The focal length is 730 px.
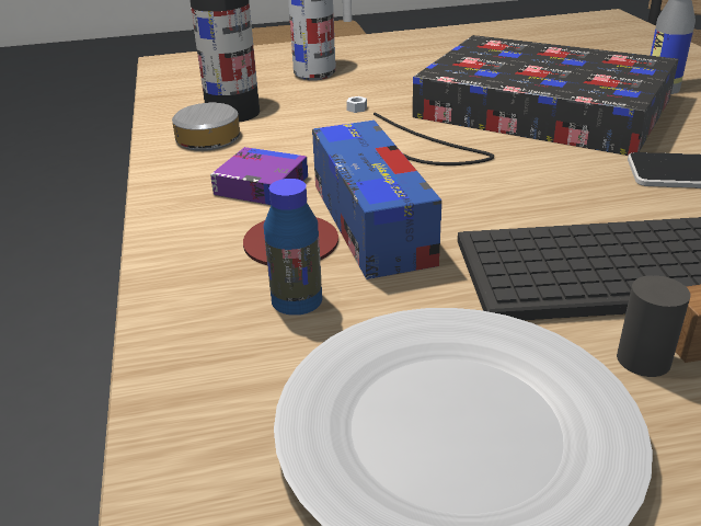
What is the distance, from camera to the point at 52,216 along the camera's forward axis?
2241 mm

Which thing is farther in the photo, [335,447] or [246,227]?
[246,227]

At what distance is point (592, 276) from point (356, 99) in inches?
19.80

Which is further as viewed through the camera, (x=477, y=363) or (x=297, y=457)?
(x=477, y=363)

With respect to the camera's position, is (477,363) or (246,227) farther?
(246,227)

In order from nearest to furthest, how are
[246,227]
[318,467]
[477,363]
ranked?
[318,467] → [477,363] → [246,227]

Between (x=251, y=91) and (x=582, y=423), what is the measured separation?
0.666 meters

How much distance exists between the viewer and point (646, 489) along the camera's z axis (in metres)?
0.450

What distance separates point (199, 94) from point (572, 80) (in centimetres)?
53.5

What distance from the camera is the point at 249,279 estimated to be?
67.7 cm

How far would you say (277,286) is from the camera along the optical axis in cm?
61.8

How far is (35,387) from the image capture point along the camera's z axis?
158.6cm

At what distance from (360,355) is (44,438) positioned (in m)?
1.125

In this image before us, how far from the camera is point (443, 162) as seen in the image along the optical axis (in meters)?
0.866

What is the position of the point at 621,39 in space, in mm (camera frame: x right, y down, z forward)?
(459, -378, 1256)

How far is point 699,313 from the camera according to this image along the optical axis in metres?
0.542

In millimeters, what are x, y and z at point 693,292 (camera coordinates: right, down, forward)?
(261, 22, 565)

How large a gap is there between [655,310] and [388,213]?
9.04 inches

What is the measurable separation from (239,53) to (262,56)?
305 mm

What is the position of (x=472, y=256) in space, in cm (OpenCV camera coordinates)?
(11.2, -0.6, 67.4)

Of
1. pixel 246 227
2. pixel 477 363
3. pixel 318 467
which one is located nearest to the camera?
pixel 318 467

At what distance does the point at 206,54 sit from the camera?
953 mm

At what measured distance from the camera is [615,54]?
101.1 cm
